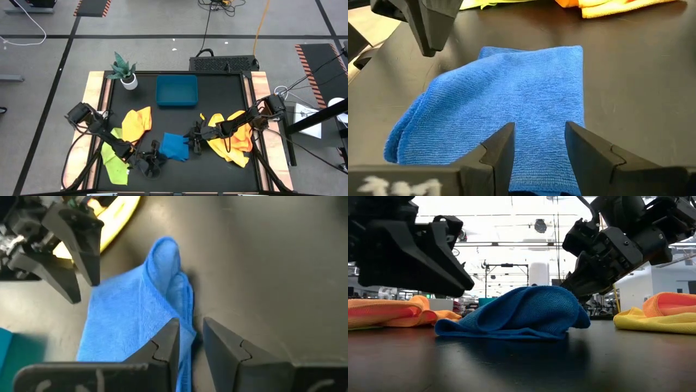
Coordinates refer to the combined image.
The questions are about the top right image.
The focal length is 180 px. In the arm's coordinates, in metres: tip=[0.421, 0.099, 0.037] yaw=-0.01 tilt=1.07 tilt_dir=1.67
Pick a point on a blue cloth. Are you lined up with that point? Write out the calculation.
Blue cloth: pixel (537, 109)
Going straight down, the gripper lands at: (545, 150)
Error right in the image ≈ -0.003 m
Error up in the image ≈ 0.038 m
Image right, in the arm's axes = (cos(yaw), sin(yaw)) = (cos(-0.01), sin(-0.01)) = (1.000, -0.010)
Image up, in the arm's axes = (-sin(yaw), cos(yaw)) = (0.010, 1.000)
Move = error right × image right + error up × image up = -0.003 × (1.000, -0.010) + 0.038 × (0.010, 1.000) = (-0.003, 0.038) m
Goal = tip + move = (0.421, 0.099) + (-0.003, 0.038) = (0.418, 0.137) m
Distance to move = √((-0.003)² + 0.038²) = 0.038 m
Lined up (within 0.02 m)? 0.038 ≥ 0.02, so no
